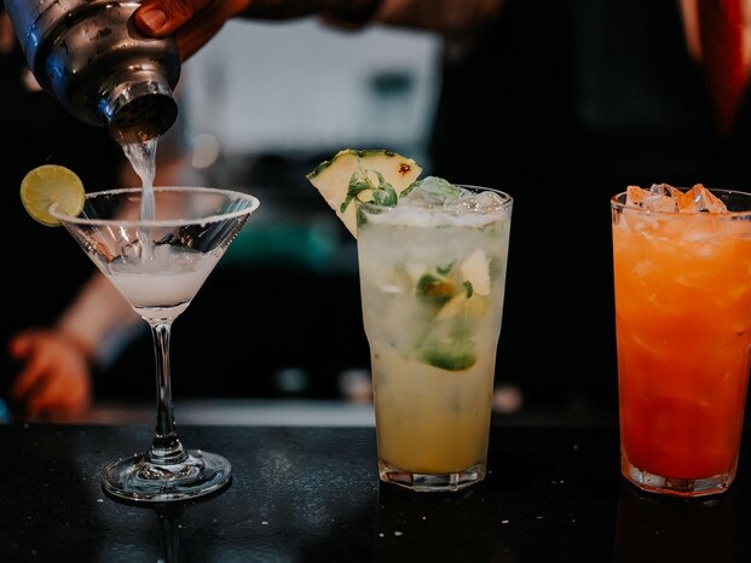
Operator: How far apart are the martini glass at (159,299) and the glass rim at (160,222) in real space, point to point?
Robot: 6.1 cm
Operator: Need to know how long the martini glass is before moving on.
Robot: 16.7 cm
Operator: Out of the martini glass stem and the glass rim at (160,222), which has the greater longest dimension?
Robot: the glass rim
Operator: What width must the gripper clear to close on the lime wedge on glass rim at (52,192)?
Robot: 3.5 cm
